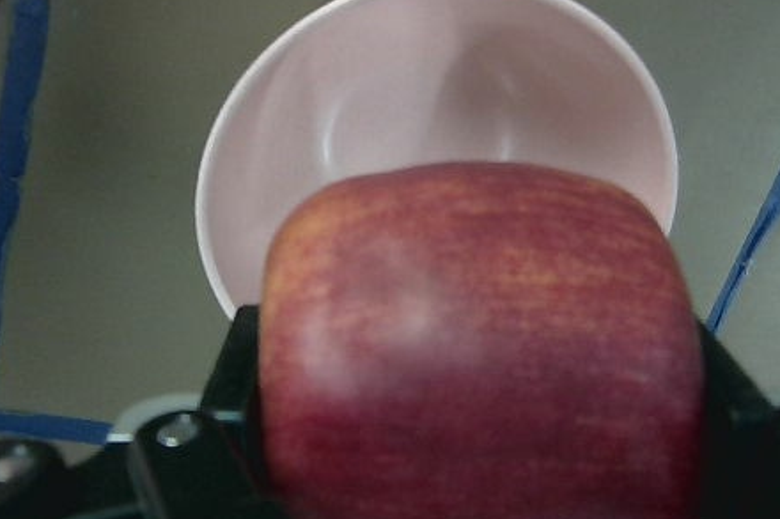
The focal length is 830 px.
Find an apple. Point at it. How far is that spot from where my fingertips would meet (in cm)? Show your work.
Where the fingertips would meet: pixel (462, 345), depth ≈ 15.9 cm
Apple: pixel (481, 367), depth ≈ 11.0 cm
Ahead = object depth − fingertip depth = 11.0 − 15.9 = -4.9 cm
Right of the fingertips ≈ -0.1 cm
Down from the fingertips ≈ -0.9 cm
Straight-line distance = √(ahead² + right² + down²) = √((-4.9)² + (-0.1)² + (-0.9)²) = 5.0 cm
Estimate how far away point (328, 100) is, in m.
0.240
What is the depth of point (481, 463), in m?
0.109
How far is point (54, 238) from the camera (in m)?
0.250
